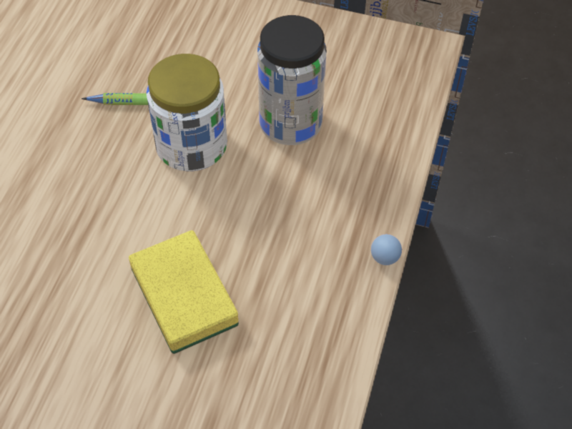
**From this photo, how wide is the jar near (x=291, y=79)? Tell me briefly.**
7.1 centimetres, roughly.

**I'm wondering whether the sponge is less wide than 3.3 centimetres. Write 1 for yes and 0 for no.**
0

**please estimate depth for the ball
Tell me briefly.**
96.6 centimetres or so.

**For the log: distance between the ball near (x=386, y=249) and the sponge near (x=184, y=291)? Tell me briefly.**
Roughly 21.3 centimetres in a straight line.

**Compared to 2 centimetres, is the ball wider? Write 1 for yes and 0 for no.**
1

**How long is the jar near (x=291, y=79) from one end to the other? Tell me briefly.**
It's 15.1 centimetres long.

